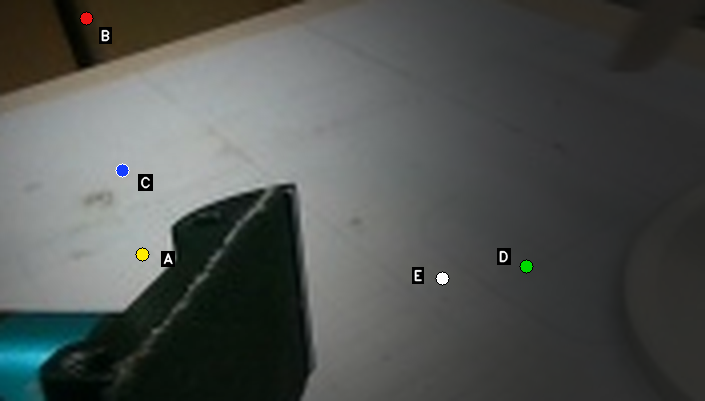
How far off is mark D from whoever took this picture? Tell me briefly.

Roughly 14.9 inches from the viewpoint.

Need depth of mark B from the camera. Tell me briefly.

About 69.4 inches.

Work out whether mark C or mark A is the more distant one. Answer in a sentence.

Mark C is farther.

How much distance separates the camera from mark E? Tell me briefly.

Somewhere near 15.2 inches.

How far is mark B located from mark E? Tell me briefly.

Estimated: 59.8 inches.

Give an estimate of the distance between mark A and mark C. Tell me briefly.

About 4.1 inches, straight-line.

